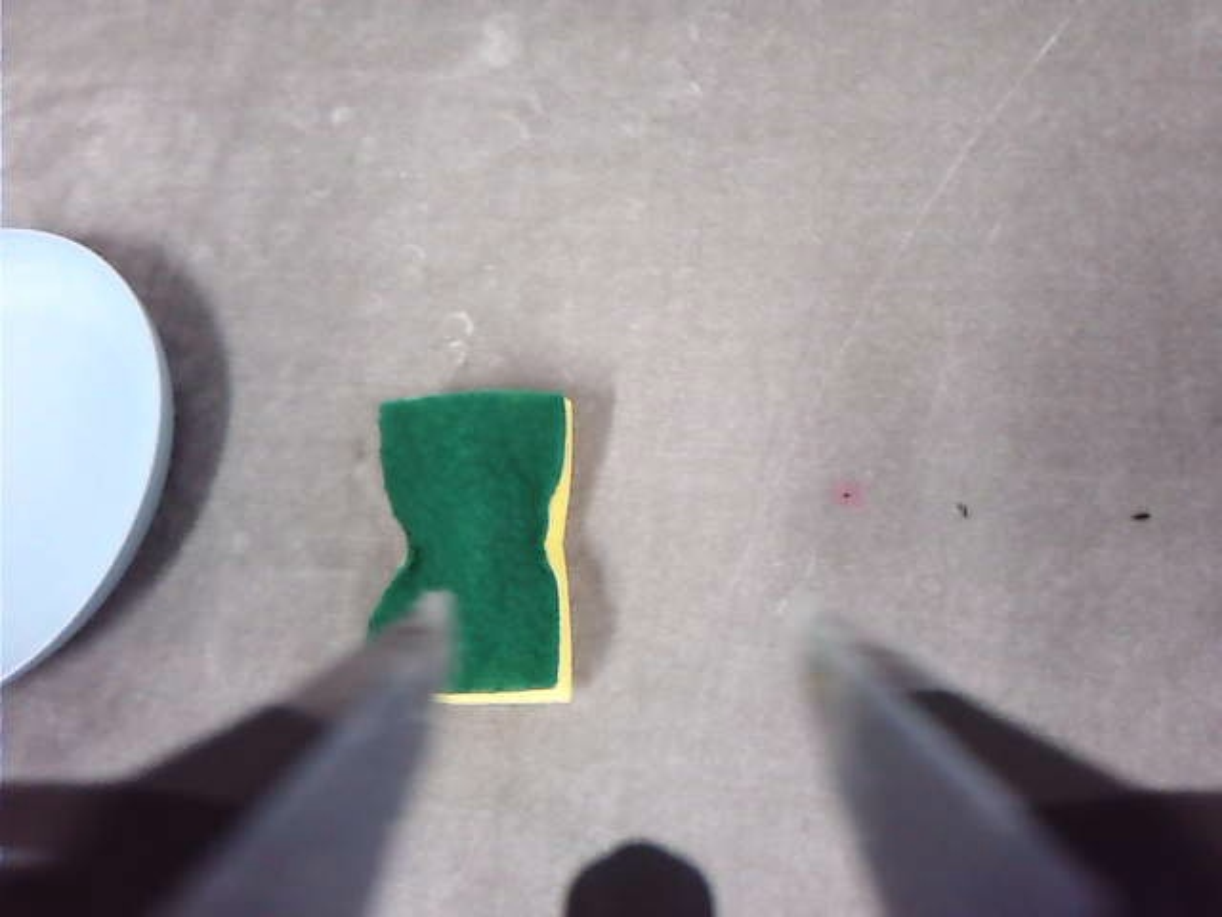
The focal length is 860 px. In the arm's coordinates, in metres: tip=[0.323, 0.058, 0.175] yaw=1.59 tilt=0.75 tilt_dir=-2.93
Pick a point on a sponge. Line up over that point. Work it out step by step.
Sponge: pixel (478, 463)
Going straight down, the gripper lands at: (705, 707)
Gap right in the picture ≈ -0.072 m
Gap up in the picture ≈ 0.075 m
Picture right, in the arm's axes = (cos(yaw), sin(yaw)) = (cos(1.59), sin(1.59)) = (-0.019, 1.000)
Picture up, in the arm's axes = (-sin(yaw), cos(yaw)) = (-1.000, -0.019)
Move = gap right · picture right + gap up · picture up = -0.072 · (-0.019, 1.000) + 0.075 · (-1.000, -0.019) = (-0.074, -0.073) m
Goal = tip + move = (0.323, 0.058) + (-0.074, -0.073) = (0.249, -0.015) m
Length of the move = √((-0.074)² + (-0.073)²) = 0.104 m
Lined up before moving (within 0.02 m)? 0.104 ≥ 0.02, so no
